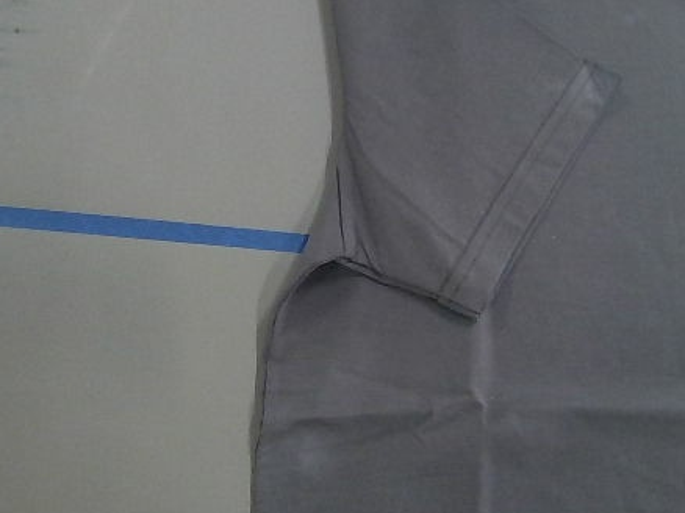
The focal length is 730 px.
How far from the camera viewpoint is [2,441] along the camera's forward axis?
311mm

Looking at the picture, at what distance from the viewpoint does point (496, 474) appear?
0.340m

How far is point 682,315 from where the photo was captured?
0.379 m

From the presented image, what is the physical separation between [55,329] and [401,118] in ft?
0.663

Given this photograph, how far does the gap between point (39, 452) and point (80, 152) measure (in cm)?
14.2

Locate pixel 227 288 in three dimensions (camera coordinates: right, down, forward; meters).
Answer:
(-0.055, 0.015, 0.347)

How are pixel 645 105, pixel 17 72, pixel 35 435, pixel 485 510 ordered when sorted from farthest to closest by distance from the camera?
1. pixel 645 105
2. pixel 17 72
3. pixel 485 510
4. pixel 35 435

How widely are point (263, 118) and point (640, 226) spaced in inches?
8.19

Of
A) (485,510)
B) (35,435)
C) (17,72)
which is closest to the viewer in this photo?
(35,435)

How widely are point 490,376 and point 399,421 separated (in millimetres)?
51

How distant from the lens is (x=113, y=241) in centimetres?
34.5

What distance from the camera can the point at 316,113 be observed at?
0.382 meters

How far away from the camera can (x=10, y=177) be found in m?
0.346

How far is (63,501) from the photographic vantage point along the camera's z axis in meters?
0.308

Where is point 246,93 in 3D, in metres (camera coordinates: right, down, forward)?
(-0.050, -0.084, 0.379)

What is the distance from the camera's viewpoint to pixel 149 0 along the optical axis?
0.386 meters

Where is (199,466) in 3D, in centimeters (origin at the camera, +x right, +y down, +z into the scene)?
(-6.4, 9.4, 32.1)

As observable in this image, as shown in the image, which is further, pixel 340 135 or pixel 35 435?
pixel 340 135

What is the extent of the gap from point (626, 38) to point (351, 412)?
271 mm

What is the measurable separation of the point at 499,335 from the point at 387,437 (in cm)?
7.6

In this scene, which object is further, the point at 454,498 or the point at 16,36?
the point at 16,36

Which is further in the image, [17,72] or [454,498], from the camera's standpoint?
[17,72]

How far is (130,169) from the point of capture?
0.357 meters
